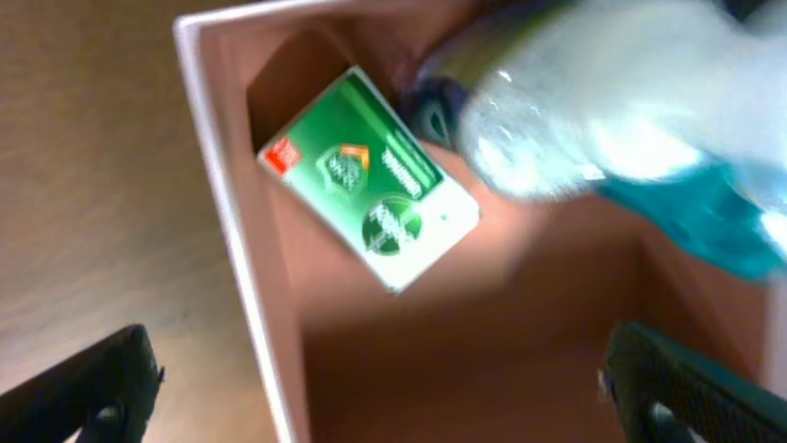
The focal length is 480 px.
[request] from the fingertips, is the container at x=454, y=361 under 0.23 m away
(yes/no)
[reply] yes
